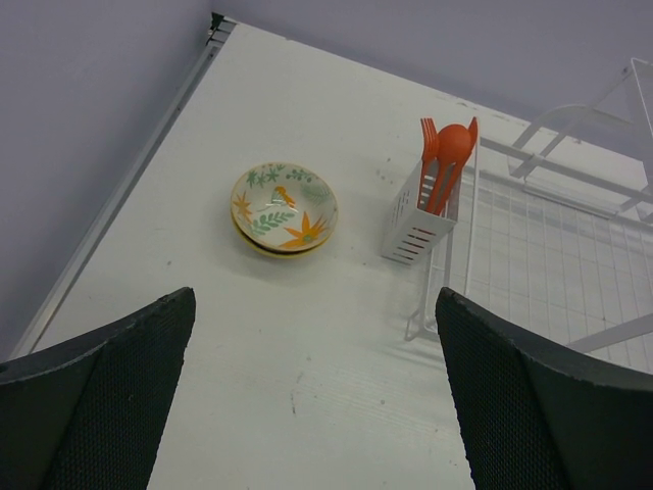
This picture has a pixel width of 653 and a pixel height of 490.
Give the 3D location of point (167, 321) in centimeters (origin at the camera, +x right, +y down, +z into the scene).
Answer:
(-5.3, 2.3, 12.8)

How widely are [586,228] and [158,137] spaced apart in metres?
0.65

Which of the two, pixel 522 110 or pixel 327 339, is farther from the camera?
pixel 522 110

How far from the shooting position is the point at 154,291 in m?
0.43

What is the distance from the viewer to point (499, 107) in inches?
29.29

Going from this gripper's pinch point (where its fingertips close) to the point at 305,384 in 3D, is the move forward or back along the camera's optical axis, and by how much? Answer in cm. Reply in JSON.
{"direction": "forward", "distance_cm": 27.0}

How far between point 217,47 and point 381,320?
52.6cm

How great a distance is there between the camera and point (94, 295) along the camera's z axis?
1.369 ft

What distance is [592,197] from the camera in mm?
655

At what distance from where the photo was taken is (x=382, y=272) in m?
0.50

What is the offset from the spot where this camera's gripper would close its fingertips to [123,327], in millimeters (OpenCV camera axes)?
(-48, -3, -43)

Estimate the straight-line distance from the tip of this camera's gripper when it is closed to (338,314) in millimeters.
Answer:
320

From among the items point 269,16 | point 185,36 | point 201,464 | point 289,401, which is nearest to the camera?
point 201,464

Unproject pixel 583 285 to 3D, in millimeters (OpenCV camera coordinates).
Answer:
(357, 53, 563)

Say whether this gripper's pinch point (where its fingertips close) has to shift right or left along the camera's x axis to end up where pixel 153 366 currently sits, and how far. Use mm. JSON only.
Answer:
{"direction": "left", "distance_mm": 45}

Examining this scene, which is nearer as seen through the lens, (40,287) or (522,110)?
(40,287)

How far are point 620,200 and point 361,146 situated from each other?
18.02 inches

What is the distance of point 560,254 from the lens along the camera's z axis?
22.91 inches

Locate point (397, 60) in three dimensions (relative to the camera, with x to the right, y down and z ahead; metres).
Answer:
(0.115, -0.337, 0.711)

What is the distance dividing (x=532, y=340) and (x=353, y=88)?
0.64m

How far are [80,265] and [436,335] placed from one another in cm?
41.1

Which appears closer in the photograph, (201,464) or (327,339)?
(201,464)

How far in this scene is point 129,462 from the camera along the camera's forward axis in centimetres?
10.4

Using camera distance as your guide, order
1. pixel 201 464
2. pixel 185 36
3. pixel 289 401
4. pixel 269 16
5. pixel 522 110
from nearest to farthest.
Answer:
pixel 201 464 → pixel 289 401 → pixel 185 36 → pixel 269 16 → pixel 522 110

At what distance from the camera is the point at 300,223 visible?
1.630ft

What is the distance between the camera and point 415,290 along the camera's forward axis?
19.73 inches

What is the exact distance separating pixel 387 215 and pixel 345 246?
8.0 cm
